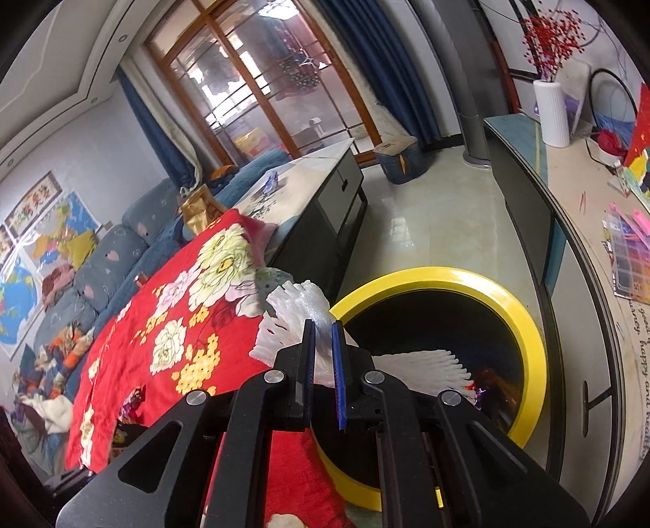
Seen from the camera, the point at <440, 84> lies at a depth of 1262 mm.
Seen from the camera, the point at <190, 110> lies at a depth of 2055 mm.
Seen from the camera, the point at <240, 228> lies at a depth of 542 mm.
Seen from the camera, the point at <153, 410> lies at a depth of 238 mm.
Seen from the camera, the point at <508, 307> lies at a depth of 199 mm.
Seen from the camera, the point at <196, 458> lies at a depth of 44 mm.
